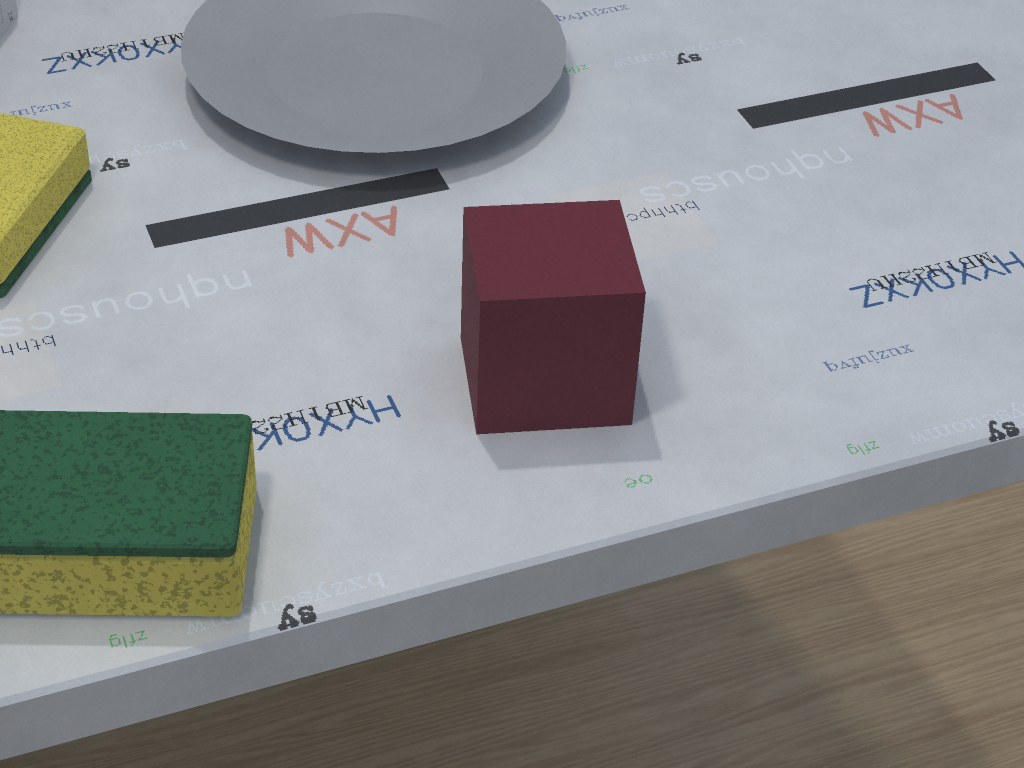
distance the block at column 550, row 316 to the plate at column 373, row 68 - 261mm
camera range to the spot at pixel column 20, row 107 - 864mm
the block at column 550, row 316 z-depth - 677mm
the plate at column 373, row 68 distance from viewpoint - 892mm
depth to the spot at pixel column 291, row 140 - 821mm
nearer item, the spot at pixel column 169, row 571 vs the spot at pixel column 64, row 206 - the spot at pixel column 169, row 571
